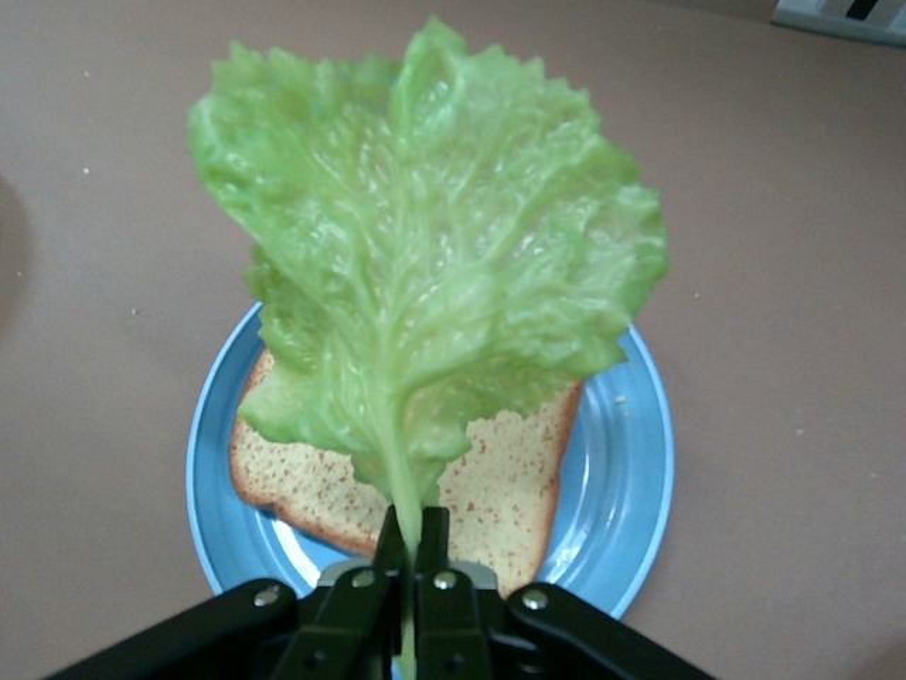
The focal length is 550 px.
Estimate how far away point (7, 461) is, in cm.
26.5
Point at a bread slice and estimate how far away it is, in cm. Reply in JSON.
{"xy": [489, 489], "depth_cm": 21.4}
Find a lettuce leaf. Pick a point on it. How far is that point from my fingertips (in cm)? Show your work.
Where the fingertips would meet: at (420, 542), depth ≈ 16.4 cm
Lettuce leaf: at (425, 269), depth ≈ 12.4 cm
Ahead = object depth − fingertip depth = 12.4 − 16.4 = -4.0 cm
Right of the fingertips ≈ 0.4 cm
Down from the fingertips ≈ -7.6 cm
Straight-line distance = √(ahead² + right² + down²) = √((-4.0)² + 0.4² + (-7.6)²) = 8.6 cm
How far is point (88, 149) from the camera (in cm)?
33.8
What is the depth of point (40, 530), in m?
0.25
